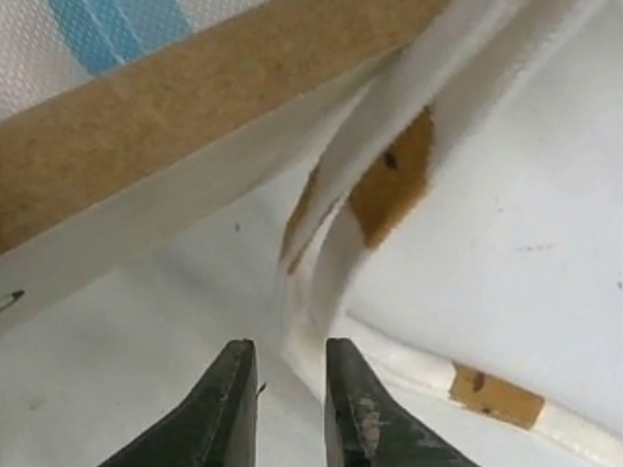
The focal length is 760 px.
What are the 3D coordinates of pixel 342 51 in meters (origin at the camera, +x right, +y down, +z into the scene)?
(0.004, -0.022, 0.092)

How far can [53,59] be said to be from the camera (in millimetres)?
102

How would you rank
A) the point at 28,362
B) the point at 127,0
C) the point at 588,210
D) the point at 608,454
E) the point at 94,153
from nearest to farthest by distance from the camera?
the point at 94,153
the point at 127,0
the point at 28,362
the point at 608,454
the point at 588,210

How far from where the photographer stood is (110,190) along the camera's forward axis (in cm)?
7.8

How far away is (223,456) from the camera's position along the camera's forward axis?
0.292 ft

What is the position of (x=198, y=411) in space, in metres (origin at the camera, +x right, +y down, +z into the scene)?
(-0.016, 0.024, 0.104)

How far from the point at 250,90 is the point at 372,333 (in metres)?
0.138

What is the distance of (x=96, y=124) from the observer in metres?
0.080

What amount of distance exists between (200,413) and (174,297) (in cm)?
10.0

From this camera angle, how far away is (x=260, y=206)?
0.711ft

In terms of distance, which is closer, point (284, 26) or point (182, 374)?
point (284, 26)

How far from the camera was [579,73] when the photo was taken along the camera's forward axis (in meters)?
0.275

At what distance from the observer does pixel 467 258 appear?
23.5 cm

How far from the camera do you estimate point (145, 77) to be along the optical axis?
0.272 feet

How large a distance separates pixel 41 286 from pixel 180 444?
29mm

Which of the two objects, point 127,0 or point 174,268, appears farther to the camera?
point 174,268

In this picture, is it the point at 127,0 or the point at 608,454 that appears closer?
the point at 127,0

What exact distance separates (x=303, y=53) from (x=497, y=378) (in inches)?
6.25

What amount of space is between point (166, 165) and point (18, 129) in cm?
1.5

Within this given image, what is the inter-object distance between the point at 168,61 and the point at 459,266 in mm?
163

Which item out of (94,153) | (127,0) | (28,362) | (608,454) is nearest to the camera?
(94,153)

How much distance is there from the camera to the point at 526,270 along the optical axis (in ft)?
0.789

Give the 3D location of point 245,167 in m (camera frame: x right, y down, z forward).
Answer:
(-0.010, -0.010, 0.110)
